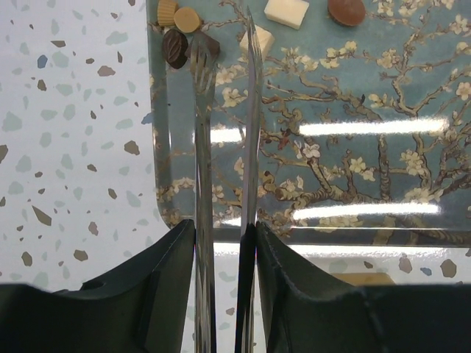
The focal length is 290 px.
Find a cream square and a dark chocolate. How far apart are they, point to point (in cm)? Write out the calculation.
Cream square: at (288, 12), depth ≈ 26.0 cm
Dark chocolate: at (174, 42), depth ≈ 28.0 cm
Difference in the image plane ≈ 11.1 cm
Depth difference = 28.0 − 26.0 = 2.0 cm
Straight-line distance = √(difference in the image plane² + depth difference²) = √(11.1² + 2.0²) = 11.3 cm
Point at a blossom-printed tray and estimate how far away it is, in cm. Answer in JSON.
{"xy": [365, 143], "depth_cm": 27.5}
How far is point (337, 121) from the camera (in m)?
0.28
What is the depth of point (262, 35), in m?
0.26
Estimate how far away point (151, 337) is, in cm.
7.2
